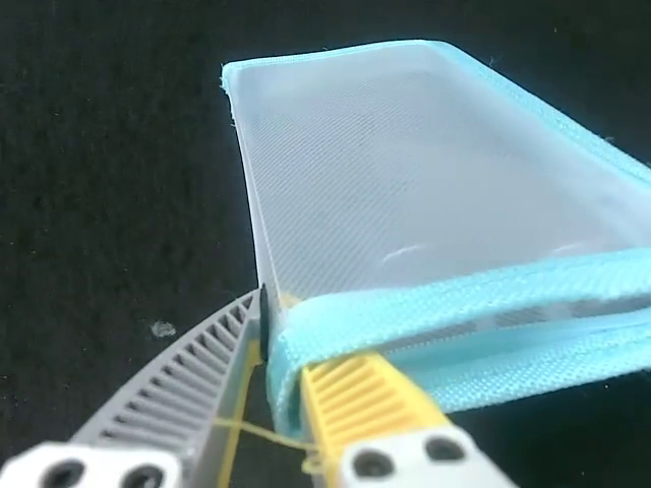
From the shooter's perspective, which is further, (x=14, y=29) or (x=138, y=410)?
(x=14, y=29)

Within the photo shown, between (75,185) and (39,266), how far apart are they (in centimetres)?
5.9

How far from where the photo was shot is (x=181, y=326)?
10.79 inches

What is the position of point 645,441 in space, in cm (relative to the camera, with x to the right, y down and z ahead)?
(16.2, 9.9, 23.1)

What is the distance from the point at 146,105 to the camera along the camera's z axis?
0.33 metres

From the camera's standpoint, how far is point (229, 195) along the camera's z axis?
0.30 m

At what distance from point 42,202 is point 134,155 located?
6.9 cm

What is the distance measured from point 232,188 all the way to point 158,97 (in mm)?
97

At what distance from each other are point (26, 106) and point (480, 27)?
336 mm

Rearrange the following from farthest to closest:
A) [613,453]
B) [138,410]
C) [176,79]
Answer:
[176,79] → [613,453] → [138,410]

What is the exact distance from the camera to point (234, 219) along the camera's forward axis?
0.29 meters

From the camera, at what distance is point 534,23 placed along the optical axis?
12.63 inches

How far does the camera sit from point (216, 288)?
0.920 feet

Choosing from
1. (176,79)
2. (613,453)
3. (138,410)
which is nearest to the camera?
(138,410)

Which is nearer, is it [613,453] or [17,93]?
[613,453]

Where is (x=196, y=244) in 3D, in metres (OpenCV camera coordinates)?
(-0.082, -0.001, 0.291)

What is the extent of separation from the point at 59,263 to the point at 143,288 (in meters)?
0.06

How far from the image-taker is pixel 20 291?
0.29 m

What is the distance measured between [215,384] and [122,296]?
209mm

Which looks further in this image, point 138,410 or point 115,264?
point 115,264

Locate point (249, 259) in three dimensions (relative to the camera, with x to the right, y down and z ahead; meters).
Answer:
(-0.047, 0.008, 0.284)

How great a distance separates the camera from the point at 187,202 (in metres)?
0.30

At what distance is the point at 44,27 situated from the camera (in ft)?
1.21
